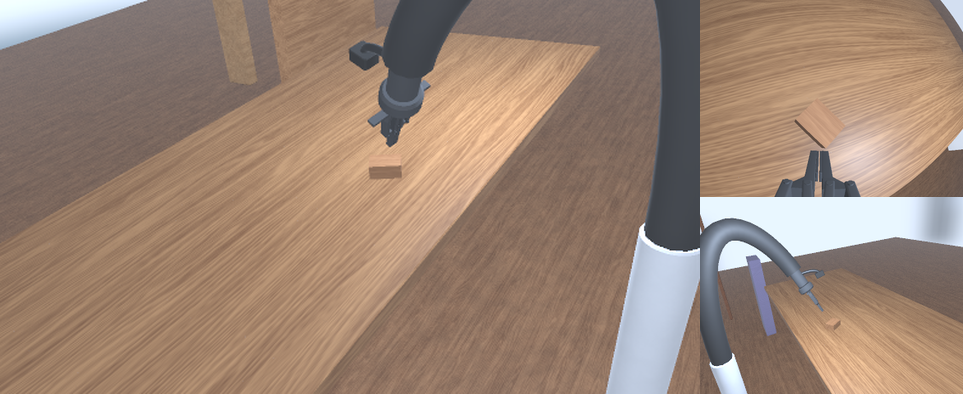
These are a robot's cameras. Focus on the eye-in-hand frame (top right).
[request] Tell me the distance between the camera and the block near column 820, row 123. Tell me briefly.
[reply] Looks like 0.214 m.
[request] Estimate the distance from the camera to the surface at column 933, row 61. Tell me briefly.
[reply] Estimated at 0.403 m.
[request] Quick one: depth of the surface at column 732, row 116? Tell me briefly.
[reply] About 0.200 m from the camera.
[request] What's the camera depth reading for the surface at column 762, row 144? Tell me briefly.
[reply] Its depth is about 0.204 m.
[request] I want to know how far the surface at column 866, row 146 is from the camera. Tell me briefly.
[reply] Approximately 0.254 m.
